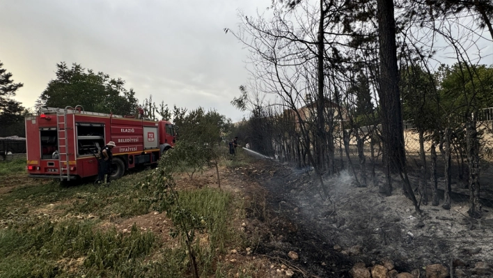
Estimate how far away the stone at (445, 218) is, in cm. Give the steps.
Edge pixels: (435, 218), (453, 219)
Physical span ≈ 24.1 cm
Span in pixels = √((453 − 435)² + (219 − 218)²) = 18 px
Focal length ≈ 220 px
Depth = focal length × physical span ÷ span in pixels = 220 × 24.1 ÷ 18 = 294.6 cm
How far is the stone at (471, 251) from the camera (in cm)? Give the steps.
Edge pixels: (461, 250), (482, 249)
Physical span ≈ 21.7 cm
Span in pixels = √((482 − 461)² + (250 − 249)²) = 21 px
Depth = focal length × physical span ÷ span in pixels = 220 × 21.7 ÷ 21 = 227.3 cm
